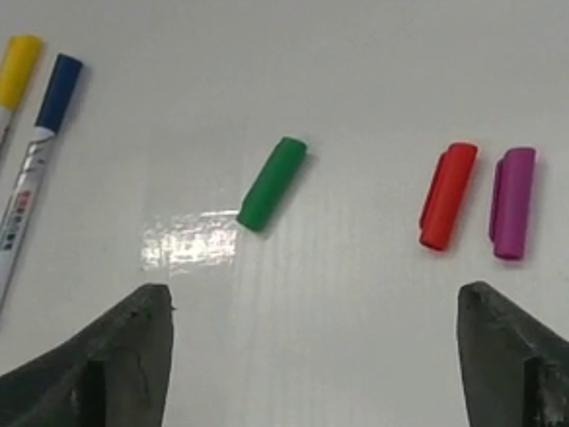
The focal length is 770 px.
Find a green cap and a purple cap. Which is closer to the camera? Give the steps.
Green cap: pixel (277, 174), depth ≈ 31.8 cm
Purple cap: pixel (511, 194), depth ≈ 28.1 cm
Depths: 28.1 < 31.8
Answer: purple cap
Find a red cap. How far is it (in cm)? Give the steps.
Pixel: (451, 180)
Edge pixels: (429, 245), (462, 143)
Apparent span = √((462 − 429)² + (245 − 143)²) = 107 px
True span ≈ 4.1 cm
Distance = focal length × true span ÷ apparent span = 770 × 4.1 ÷ 107 = 29.5 cm
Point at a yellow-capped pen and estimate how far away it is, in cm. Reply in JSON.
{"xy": [22, 53], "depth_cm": 38.9}
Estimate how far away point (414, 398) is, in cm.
27.7
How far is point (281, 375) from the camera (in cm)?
29.6
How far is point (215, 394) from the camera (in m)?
0.302
